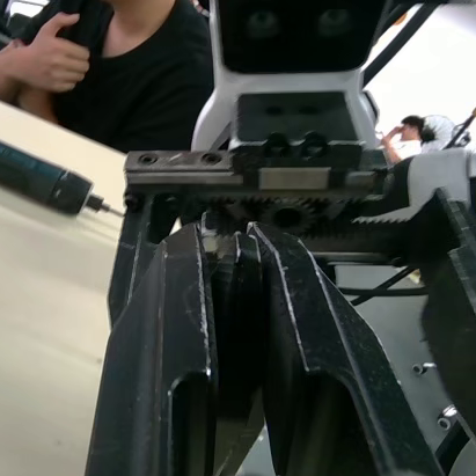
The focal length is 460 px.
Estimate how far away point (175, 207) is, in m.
0.133
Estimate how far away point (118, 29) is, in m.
0.865
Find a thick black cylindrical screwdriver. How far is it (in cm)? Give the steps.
Pixel: (55, 187)
Edges: (9, 188), (24, 153)
Size in the image = sqrt((24 - 9)**2 + (188 - 153)**2) = 38 px
Physical size ~ 3.7 cm
Depth = focal length * physical size / size in the image = 460 * 3.7 / 38 = 44.8 cm
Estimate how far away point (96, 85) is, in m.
0.872
